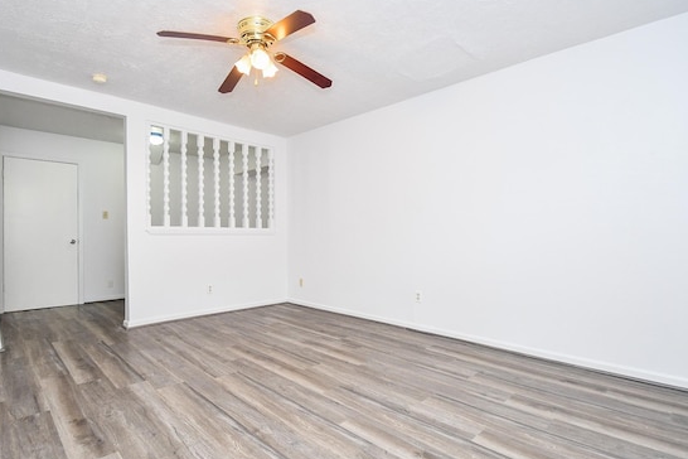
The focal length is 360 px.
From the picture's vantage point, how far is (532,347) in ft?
10.3

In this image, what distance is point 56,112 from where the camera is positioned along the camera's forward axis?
416 cm

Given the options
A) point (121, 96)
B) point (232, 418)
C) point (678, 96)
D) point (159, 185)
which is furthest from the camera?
point (159, 185)

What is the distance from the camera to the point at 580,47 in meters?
2.92

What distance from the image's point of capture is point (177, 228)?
14.2 ft

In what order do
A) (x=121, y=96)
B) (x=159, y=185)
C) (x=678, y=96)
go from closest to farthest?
1. (x=678, y=96)
2. (x=121, y=96)
3. (x=159, y=185)

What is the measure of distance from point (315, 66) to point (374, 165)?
5.06ft

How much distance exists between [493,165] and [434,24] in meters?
1.41

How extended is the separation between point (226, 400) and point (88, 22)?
2.74m

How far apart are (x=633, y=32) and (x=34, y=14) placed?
13.8ft

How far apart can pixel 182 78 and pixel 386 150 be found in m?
2.31

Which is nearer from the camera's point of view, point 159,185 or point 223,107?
point 223,107

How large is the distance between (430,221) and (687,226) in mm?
1926

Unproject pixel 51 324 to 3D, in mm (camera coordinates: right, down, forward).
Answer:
(-3485, 1130, 4029)

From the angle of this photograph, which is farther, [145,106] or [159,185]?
[159,185]

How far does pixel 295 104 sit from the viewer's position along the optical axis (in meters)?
4.05

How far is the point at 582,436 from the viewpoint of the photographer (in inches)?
74.9

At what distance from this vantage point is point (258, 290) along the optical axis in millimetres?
5170

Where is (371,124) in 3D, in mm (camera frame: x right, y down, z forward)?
(324, -1302, 4422)

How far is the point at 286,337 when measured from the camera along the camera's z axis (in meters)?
3.63

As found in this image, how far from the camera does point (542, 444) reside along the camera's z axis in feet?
5.99

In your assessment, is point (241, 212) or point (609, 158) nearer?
point (609, 158)

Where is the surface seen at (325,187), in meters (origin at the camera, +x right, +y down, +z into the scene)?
(-0.27, -0.59, 4.98)
